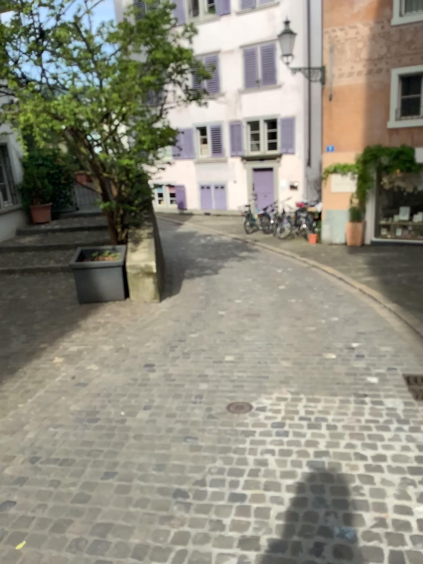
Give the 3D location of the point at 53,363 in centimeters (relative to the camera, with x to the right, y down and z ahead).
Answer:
(-145, 81, 424)

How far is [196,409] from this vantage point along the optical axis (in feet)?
10.5

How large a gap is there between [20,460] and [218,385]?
1493mm

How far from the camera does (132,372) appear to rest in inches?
155

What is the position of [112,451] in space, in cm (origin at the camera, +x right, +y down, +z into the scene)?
(-58, 105, 274)

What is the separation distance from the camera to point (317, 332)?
4.77 metres

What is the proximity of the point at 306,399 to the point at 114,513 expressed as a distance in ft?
5.21

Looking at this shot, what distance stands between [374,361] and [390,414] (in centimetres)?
97

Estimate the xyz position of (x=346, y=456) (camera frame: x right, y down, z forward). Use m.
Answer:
(0.75, 1.00, 2.57)

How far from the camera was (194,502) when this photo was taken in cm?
227

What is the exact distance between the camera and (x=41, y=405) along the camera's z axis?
11.2 feet

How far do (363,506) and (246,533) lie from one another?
57cm

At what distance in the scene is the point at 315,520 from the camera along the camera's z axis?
2096mm

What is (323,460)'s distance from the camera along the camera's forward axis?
2.54 metres

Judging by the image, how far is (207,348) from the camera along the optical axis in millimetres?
4480

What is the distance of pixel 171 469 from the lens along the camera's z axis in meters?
2.54

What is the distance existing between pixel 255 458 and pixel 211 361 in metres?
1.56
